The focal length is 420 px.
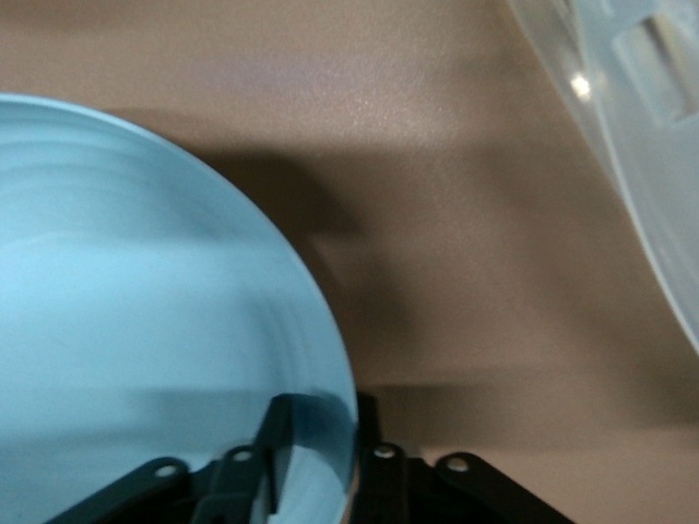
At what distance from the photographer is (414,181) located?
0.138 meters

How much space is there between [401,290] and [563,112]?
0.077m

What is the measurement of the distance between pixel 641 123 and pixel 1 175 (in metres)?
0.204

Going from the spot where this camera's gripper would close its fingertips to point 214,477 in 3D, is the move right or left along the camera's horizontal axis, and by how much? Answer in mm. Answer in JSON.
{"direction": "left", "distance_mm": 24}

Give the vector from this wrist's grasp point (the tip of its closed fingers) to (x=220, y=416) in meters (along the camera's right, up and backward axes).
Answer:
(-0.038, 0.003, 0.008)

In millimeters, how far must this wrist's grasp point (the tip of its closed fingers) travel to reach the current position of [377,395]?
24

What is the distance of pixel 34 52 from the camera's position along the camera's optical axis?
131 mm

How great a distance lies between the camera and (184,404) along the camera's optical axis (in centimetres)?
15.5

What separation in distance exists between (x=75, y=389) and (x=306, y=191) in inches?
4.43

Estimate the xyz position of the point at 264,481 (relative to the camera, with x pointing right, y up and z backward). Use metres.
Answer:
(-0.023, -0.059, -0.113)

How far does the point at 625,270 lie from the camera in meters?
0.143

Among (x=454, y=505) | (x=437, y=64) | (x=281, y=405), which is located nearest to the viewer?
(x=454, y=505)

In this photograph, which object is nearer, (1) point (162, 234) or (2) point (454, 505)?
(2) point (454, 505)

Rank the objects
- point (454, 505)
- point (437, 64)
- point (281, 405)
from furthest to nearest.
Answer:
point (281, 405)
point (437, 64)
point (454, 505)

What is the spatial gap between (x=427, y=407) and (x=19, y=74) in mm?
177

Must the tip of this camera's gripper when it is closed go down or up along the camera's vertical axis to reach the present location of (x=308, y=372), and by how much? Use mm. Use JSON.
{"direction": "up", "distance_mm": 22}

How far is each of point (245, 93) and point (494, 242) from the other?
0.094 meters

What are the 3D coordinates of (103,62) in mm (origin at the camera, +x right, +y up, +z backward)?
(-78, 63, -131)

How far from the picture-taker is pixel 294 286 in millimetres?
139

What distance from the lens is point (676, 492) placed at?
0.161 m

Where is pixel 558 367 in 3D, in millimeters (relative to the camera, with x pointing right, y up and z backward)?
(74, -37, -151)

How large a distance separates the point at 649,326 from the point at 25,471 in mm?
233

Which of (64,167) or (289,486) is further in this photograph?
(289,486)

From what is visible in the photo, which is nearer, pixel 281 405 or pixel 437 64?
pixel 437 64

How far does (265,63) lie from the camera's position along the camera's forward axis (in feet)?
0.428

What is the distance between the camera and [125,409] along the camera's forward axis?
0.502 feet

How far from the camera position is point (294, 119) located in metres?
0.134
